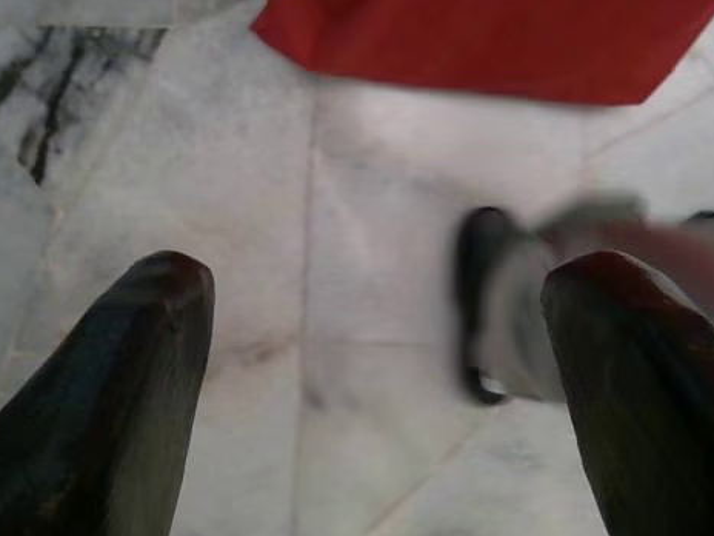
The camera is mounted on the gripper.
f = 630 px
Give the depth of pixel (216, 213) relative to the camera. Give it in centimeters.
62.7
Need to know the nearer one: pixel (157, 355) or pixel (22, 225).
pixel (157, 355)
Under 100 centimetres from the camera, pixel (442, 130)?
yes
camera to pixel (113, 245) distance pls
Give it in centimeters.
63.6
